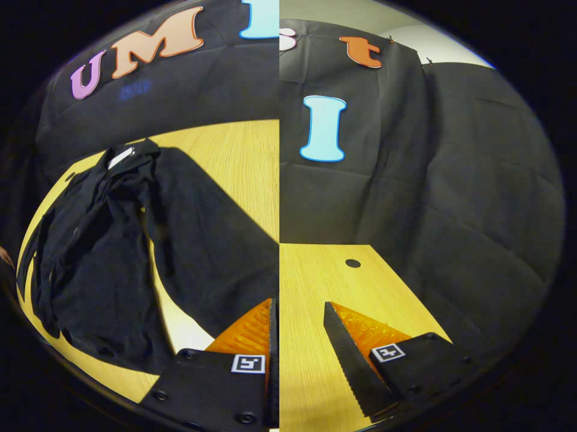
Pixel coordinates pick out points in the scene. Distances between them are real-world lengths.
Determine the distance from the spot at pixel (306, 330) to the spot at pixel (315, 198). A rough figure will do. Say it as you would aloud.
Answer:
twenty-two inches
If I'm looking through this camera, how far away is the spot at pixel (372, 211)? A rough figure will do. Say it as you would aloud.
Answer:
thirty-one inches
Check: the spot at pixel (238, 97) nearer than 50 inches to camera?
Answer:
yep
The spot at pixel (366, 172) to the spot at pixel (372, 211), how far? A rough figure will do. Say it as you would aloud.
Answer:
seven inches
